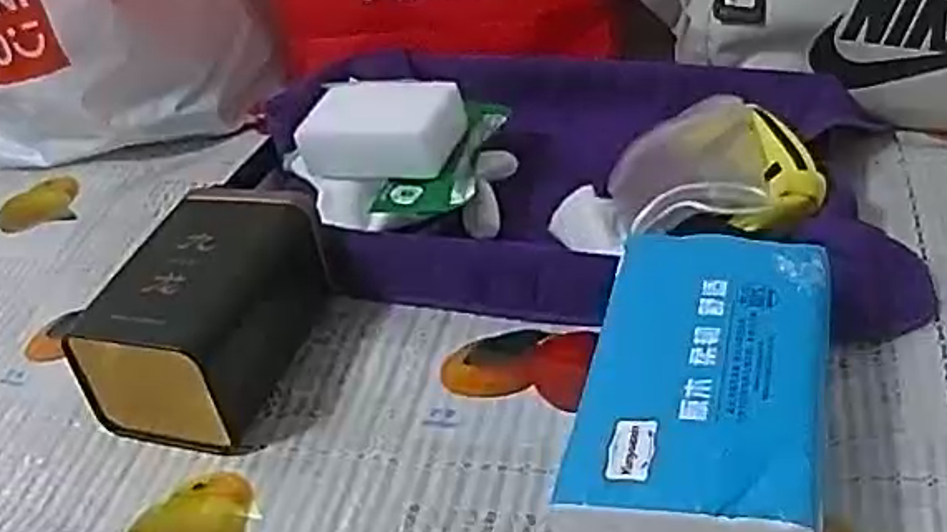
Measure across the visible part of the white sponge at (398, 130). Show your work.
Actual span ≈ 9.0 cm
Edges: (297, 130), (461, 130)
Apparent span = 461 − 297 = 164 px
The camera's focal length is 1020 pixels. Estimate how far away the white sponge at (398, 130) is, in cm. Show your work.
Distance from the camera = focal length × actual span / apparent span = 1020 × 9.0 / 164 = 56.0 cm
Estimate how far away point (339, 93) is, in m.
0.557
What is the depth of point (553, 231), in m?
0.541
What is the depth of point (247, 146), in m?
0.678
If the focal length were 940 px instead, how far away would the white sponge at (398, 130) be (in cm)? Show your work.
Distance from the camera = focal length × actual span / apparent span = 940 × 9.0 / 164 = 51.6 cm
